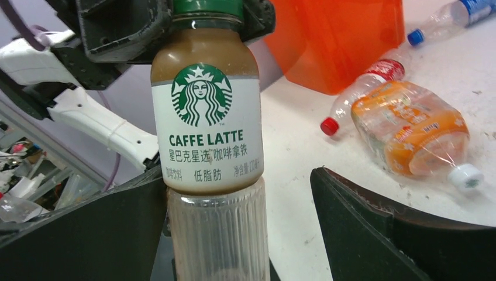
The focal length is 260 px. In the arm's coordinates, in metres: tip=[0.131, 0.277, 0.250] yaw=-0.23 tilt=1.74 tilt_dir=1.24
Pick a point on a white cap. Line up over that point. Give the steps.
White cap: at (465, 177)
Spot straight below the gripper: (241, 171)
Gap right in the image ≈ 0.165 m
Gap up in the image ≈ 0.087 m (measured parallel to the ground, though from here the point appears below the landing spot)
Image right, in the arm's axes = (cos(yaw), sin(yaw)) = (cos(-0.23), sin(-0.23)) = (0.974, -0.228)
Image up, in the arm's axes = (-sin(yaw), cos(yaw)) = (0.228, 0.974)
Move = gap right · image right + gap up · image up = 0.165 · (0.974, -0.228) + 0.087 · (0.228, 0.974) = (0.181, 0.047) m
Goal = tip + move = (0.131, 0.277) + (0.181, 0.047) = (0.312, 0.324) m
Distance to move = √(0.181² + 0.047²) = 0.187 m
Lined up before moving (within 0.02 m)? 0.187 ≥ 0.02, so no
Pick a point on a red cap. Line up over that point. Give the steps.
Red cap: at (329, 126)
Spot straight below the gripper: (241, 171)
Gap right in the image ≈ 0.053 m
Gap up in the image ≈ 0.268 m
Image right, in the arm's axes = (cos(yaw), sin(yaw)) = (cos(-0.23), sin(-0.23)) = (0.974, -0.228)
Image up, in the arm's axes = (-sin(yaw), cos(yaw)) = (0.228, 0.974)
Move = gap right · image right + gap up · image up = 0.053 · (0.974, -0.228) + 0.268 · (0.228, 0.974) = (0.113, 0.249) m
Goal = tip + move = (0.131, 0.277) + (0.113, 0.249) = (0.244, 0.526) m
Distance to move = √(0.113² + 0.249²) = 0.273 m
Lined up before moving (within 0.02 m)? 0.273 ≥ 0.02, so no
